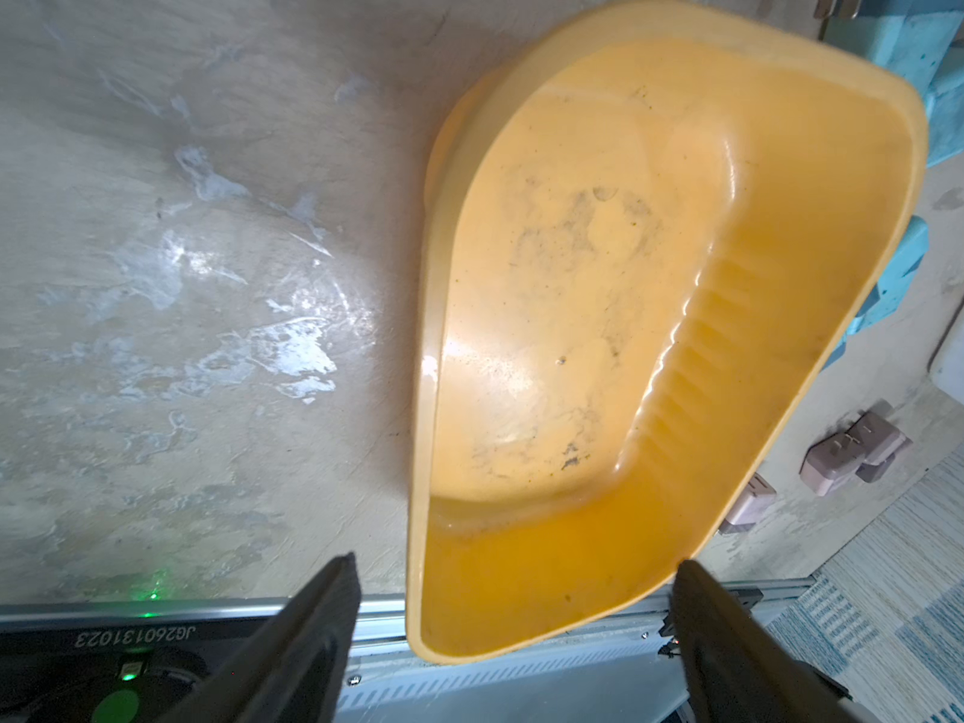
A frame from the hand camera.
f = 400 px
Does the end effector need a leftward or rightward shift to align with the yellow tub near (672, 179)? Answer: right
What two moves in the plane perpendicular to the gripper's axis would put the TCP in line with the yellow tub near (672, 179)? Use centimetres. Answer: right by 6.1 cm; up by 7.3 cm
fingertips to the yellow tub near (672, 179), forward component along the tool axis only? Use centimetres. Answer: 11.6 cm
